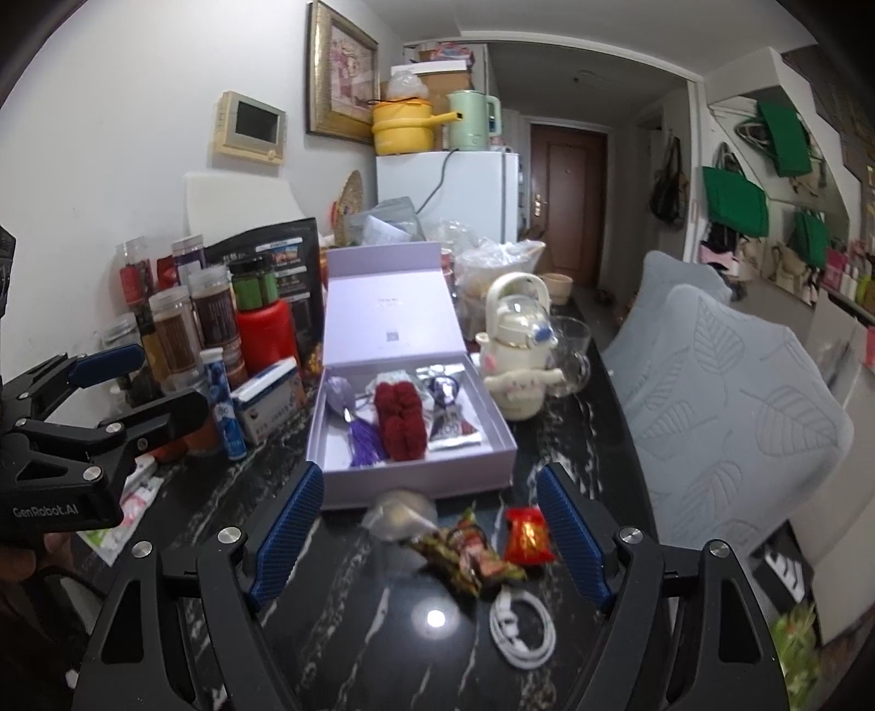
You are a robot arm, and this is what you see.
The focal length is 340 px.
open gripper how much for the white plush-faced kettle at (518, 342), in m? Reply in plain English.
My estimate is 0.100 meters.

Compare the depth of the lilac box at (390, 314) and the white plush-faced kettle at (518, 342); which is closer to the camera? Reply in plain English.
Looks like the white plush-faced kettle.

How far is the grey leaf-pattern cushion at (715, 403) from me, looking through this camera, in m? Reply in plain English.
0.354 meters.

